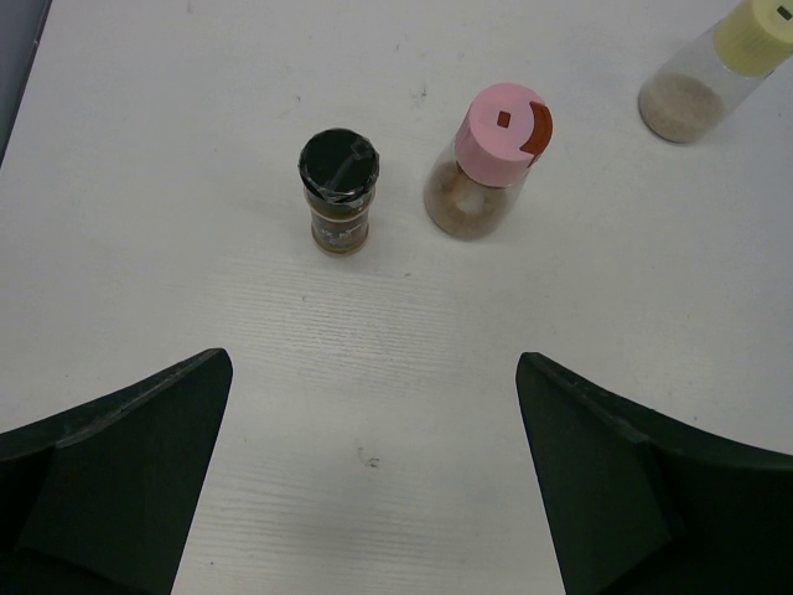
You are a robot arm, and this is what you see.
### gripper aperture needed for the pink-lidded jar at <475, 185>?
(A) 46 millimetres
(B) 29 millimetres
A

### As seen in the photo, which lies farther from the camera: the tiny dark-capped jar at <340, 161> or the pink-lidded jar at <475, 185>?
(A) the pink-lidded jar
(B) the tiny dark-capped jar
A

